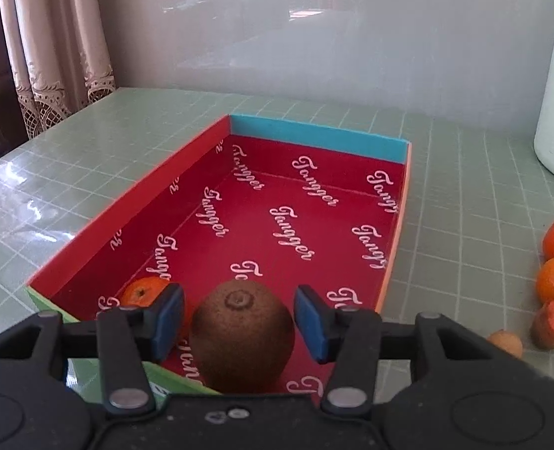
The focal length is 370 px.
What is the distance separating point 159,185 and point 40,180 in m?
0.209

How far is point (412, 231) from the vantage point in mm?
283

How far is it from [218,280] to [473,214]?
226 millimetres

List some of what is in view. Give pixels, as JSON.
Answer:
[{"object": "shallow red cardboard box", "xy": [395, 225]}, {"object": "small orange tangerine", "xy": [144, 293]}]

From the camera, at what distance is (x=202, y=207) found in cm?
31.0

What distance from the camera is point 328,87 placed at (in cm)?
52.0

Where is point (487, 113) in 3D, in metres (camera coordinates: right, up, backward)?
(0.296, 0.148, -0.438)

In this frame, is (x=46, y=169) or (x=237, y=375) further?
(x=46, y=169)

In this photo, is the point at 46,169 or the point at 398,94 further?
the point at 398,94

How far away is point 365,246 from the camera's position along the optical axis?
269mm

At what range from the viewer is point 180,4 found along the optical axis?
52.7cm

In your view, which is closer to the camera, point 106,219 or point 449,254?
point 106,219

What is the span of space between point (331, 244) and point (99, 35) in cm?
59.9

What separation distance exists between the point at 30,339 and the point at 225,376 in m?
0.069

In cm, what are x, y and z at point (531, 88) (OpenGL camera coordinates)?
(35.0, 17.5, -38.7)

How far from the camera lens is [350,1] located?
0.432 meters

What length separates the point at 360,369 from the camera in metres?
0.068

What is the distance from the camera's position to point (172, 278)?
9.67 inches
